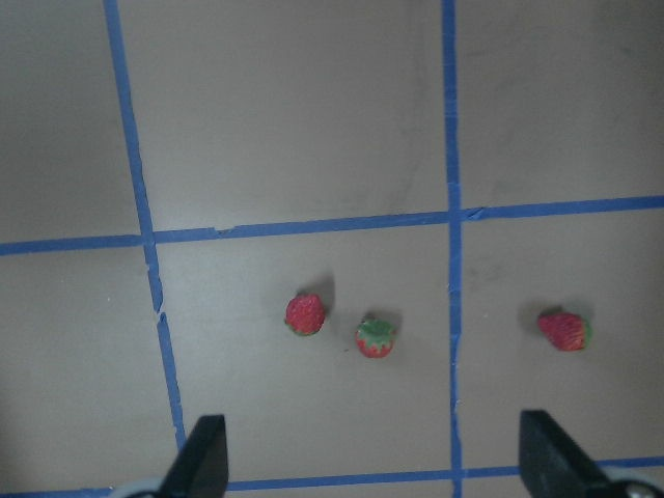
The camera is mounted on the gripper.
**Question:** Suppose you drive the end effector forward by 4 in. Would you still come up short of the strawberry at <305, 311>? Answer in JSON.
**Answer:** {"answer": true}

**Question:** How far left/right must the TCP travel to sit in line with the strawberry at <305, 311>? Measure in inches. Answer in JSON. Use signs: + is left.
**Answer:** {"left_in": 1.4}

